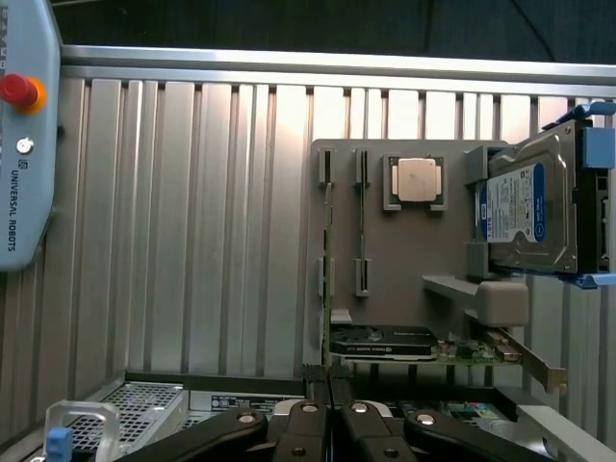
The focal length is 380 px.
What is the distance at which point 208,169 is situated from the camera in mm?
401

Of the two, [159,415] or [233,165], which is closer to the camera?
[159,415]

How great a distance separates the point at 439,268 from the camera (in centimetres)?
39.0

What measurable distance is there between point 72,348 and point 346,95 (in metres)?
0.395

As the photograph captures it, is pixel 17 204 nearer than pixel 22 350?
Yes

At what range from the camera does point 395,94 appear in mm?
403

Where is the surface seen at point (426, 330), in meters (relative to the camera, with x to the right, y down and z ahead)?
(0.111, 0.088, 0.351)

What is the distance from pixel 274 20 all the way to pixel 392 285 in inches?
47.14

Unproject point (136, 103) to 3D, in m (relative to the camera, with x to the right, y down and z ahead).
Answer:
(-0.183, -0.142, 0.403)

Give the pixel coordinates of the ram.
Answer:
(327,279)

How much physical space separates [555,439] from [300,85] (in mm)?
389

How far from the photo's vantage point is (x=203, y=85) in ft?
1.325

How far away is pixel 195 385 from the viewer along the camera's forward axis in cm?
38.1

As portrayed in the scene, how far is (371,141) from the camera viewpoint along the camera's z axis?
1.297ft

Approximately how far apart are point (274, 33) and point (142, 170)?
3.505 feet

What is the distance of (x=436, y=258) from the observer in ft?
1.281

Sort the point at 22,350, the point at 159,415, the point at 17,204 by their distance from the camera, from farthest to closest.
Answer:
the point at 22,350 > the point at 17,204 > the point at 159,415

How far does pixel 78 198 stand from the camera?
1.317ft
